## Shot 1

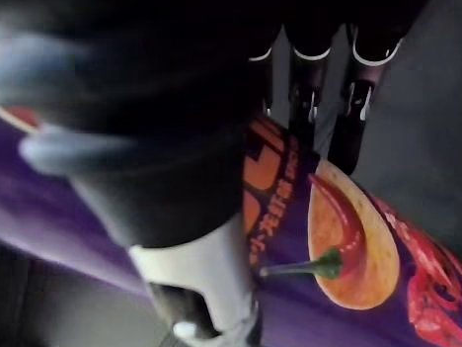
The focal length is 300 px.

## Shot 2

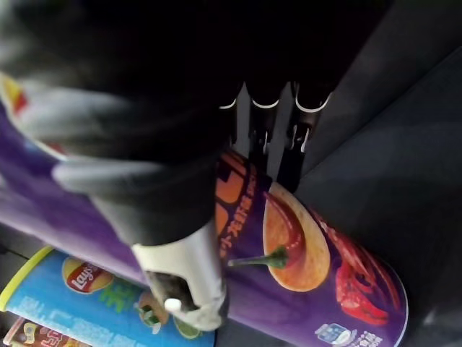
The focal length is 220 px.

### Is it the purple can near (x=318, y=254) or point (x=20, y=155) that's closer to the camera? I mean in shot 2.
point (x=20, y=155)

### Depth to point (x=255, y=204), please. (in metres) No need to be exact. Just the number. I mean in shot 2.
0.09

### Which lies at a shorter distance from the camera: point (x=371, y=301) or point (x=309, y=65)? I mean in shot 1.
point (x=371, y=301)

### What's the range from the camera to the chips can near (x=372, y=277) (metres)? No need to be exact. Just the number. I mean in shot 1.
0.09

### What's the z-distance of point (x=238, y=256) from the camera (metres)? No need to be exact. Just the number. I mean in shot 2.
0.08

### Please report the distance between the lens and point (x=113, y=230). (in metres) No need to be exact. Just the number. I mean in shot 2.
0.07

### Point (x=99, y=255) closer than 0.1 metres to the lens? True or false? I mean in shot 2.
true

